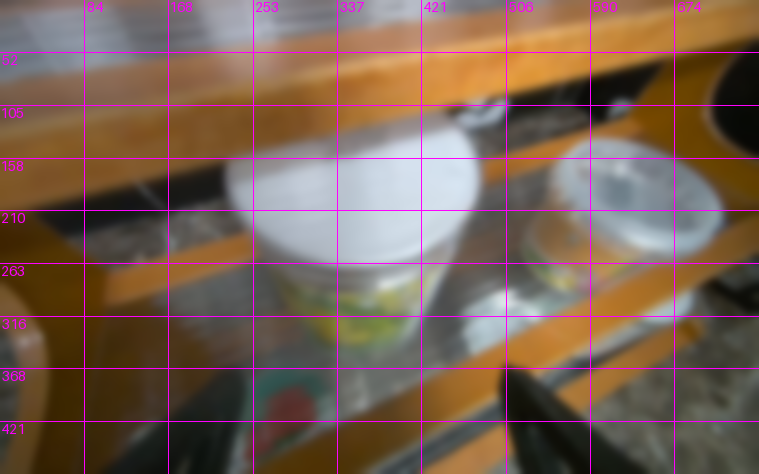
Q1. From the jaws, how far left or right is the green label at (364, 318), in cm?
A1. Left: 0.3 cm.

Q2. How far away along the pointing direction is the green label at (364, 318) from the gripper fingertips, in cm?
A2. Around 0.8 cm.

